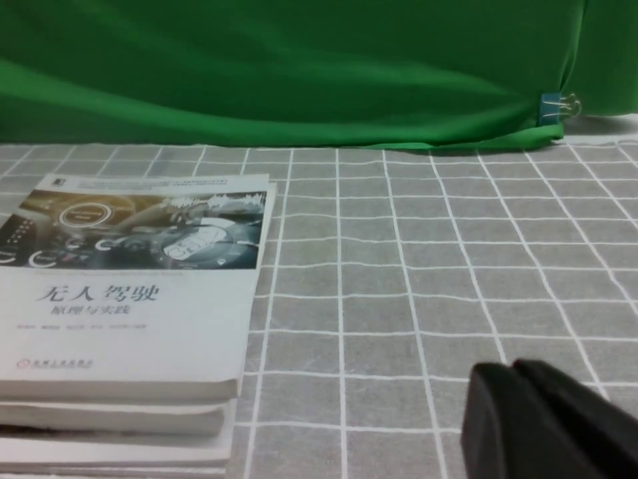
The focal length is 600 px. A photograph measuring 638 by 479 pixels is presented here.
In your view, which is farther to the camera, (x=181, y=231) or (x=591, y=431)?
(x=181, y=231)

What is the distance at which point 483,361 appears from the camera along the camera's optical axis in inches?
13.76

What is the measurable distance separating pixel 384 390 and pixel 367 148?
0.35 metres

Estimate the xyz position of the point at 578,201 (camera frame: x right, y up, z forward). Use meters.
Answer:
(0.215, 0.031, 0.516)

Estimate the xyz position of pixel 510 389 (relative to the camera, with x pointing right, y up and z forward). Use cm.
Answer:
(3.0, -2.4, 9.8)

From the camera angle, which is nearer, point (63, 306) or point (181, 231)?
point (63, 306)

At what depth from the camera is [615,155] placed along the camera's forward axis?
0.60 meters

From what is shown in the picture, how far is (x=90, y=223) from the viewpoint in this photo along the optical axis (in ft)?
1.45

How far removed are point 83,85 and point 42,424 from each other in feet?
1.42

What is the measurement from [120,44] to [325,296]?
0.37 m

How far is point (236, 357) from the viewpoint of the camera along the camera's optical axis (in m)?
0.32

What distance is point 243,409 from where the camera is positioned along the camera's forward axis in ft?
1.04

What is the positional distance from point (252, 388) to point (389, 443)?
0.264 feet

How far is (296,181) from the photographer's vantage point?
564 mm

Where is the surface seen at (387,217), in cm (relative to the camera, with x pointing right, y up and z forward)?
(5.7, 1.8, 50.0)

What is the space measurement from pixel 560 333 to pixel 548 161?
0.870 feet

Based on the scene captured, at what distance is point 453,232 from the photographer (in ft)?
1.56

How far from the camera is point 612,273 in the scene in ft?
1.40

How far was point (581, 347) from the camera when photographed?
0.36m

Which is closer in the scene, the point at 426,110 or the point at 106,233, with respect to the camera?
the point at 106,233

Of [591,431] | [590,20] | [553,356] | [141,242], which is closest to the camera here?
[591,431]

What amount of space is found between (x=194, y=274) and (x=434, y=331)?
0.16 m

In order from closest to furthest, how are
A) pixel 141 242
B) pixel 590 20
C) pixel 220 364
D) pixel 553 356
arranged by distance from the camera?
pixel 220 364
pixel 553 356
pixel 141 242
pixel 590 20
